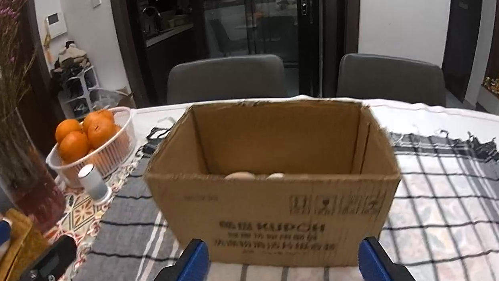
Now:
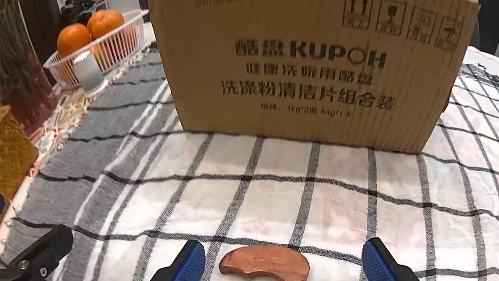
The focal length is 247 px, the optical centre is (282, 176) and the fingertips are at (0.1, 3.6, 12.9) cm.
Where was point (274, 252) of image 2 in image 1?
out of view
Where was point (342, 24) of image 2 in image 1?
[290, 213]
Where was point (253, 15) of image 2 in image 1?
[228, 209]
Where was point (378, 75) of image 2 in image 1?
[321, 235]
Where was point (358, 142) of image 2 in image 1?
[316, 264]
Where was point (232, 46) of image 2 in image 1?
[217, 223]
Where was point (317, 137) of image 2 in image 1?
[285, 263]
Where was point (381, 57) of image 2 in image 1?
[321, 226]
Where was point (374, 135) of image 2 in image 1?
[327, 260]
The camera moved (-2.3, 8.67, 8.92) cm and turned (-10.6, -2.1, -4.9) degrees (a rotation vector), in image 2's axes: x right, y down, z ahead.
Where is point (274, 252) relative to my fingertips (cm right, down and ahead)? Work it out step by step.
Match in image 1: out of view, so can't triangulate
Depth by eye: about 14.7 cm
Right of the camera: about -0.5 cm
Down from the camera: about 4.7 cm
Offset = (right, down, depth) - fingertips = (-0.5, 4.7, 14.7) - (0.1, 3.6, 12.9) = (-0.6, 1.1, 1.8) cm
Would closing now pinch that exact spot? maybe
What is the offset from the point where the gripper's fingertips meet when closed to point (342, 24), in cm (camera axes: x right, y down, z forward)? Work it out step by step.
Match in image 1: (290, 213)
Lens distortion: too large to triangulate
Depth by eye: about 12.8 cm
Right of the camera: about 3.7 cm
Down from the camera: about -9.4 cm
Offset = (right, down, depth) - fingertips = (3.7, -9.4, 12.8) - (0.1, 3.6, 12.9) = (3.6, -13.0, -0.1) cm
Would closing now pinch that exact spot? no
